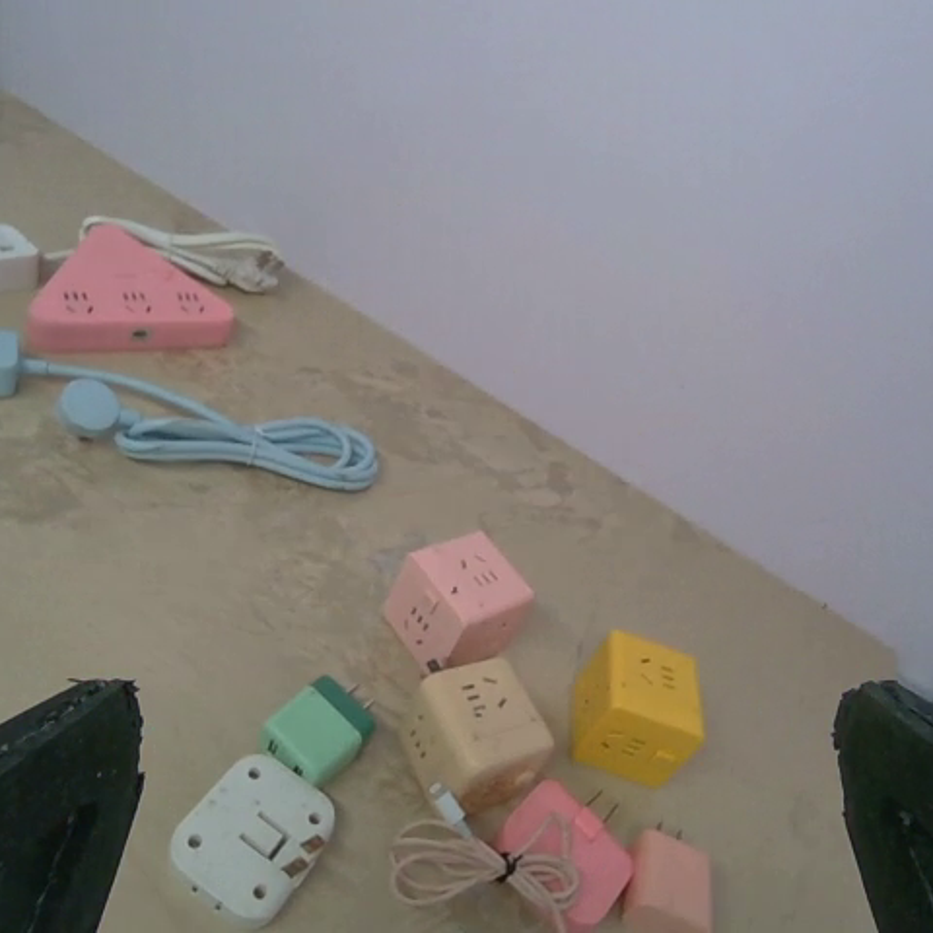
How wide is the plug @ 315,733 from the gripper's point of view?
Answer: 4.3 cm
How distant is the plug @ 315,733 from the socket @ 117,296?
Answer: 38.5 cm
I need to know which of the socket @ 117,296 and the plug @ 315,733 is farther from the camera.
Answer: The socket
